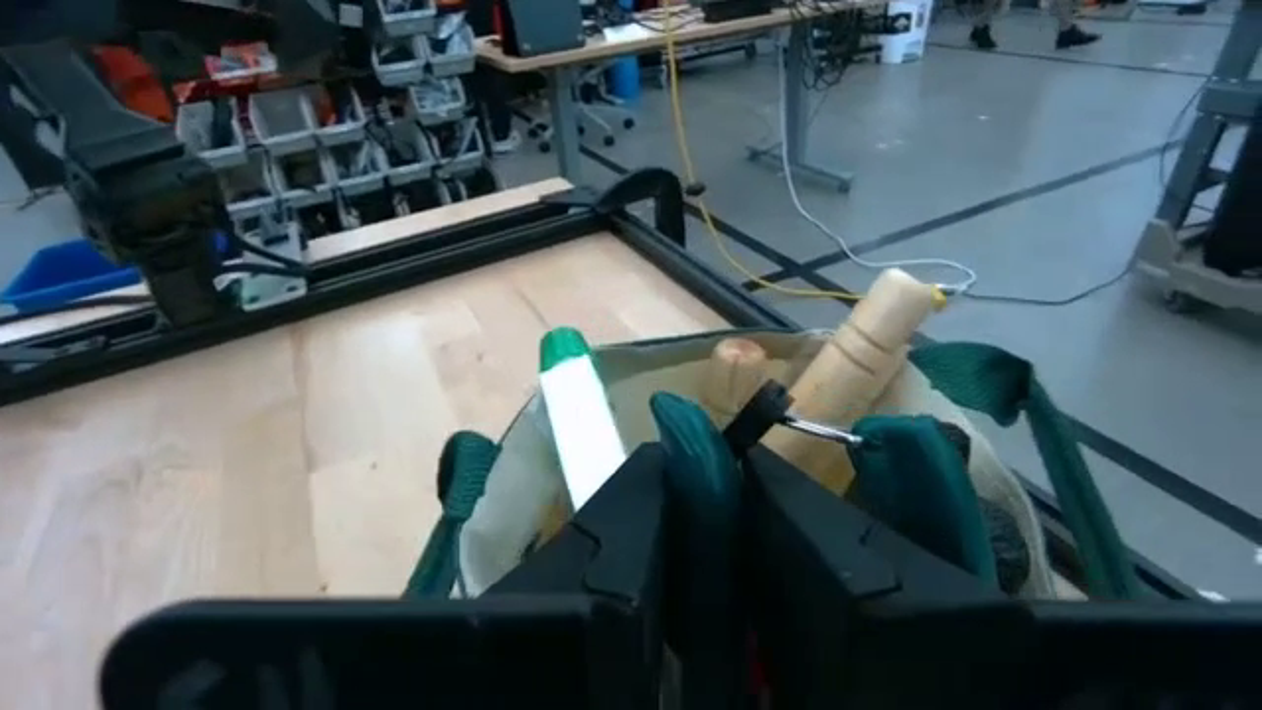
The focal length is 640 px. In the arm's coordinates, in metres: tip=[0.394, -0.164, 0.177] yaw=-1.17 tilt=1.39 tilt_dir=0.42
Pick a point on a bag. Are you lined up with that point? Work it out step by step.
Bag: pixel (501, 490)
Spot straight below the gripper: (695, 466)
Gap right in the image ~ -0.043 m
Gap up in the image ~ 0.022 m (measured in the arm's xy plane; from this camera angle, the point appears below the landing spot)
Image right, in the arm's axes = (cos(yaw), sin(yaw)) = (cos(-1.17), sin(-1.17)) = (0.390, -0.921)
Image up, in the arm's axes = (-sin(yaw), cos(yaw)) = (0.921, 0.390)
Move = gap right * image right + gap up * image up = -0.043 * (0.390, -0.921) + 0.022 * (0.921, 0.390) = (0.003, 0.048) m
New position = tip + move = (0.394, -0.164) + (0.003, 0.048) = (0.397, -0.116) m
Length of the move = sqrt(0.003**2 + 0.048**2) = 0.048 m
Lined up (within 0.02 m)? 0.048 >= 0.02, so no
